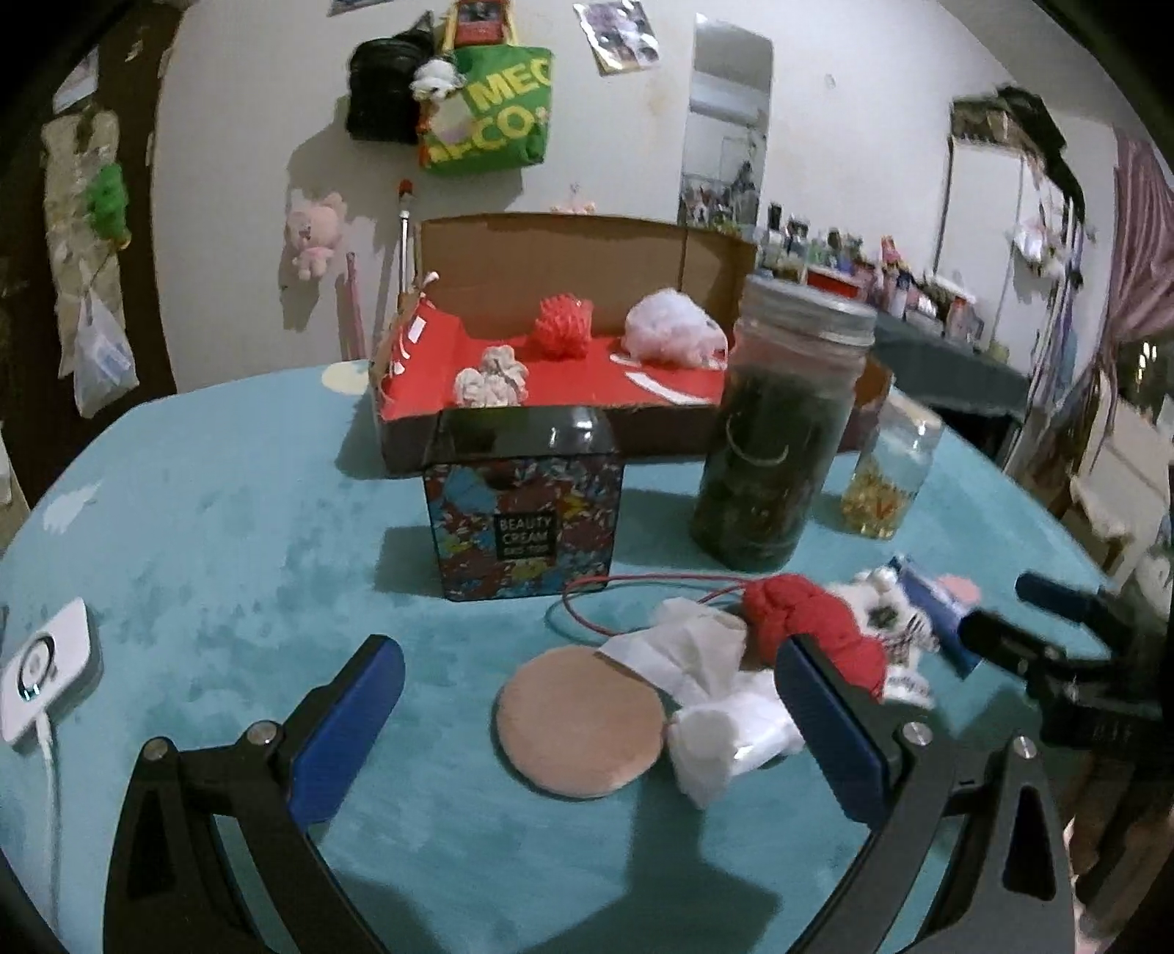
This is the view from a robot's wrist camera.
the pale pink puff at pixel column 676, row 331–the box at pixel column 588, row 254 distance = 0.13m
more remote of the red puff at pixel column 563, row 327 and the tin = the red puff
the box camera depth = 0.40m
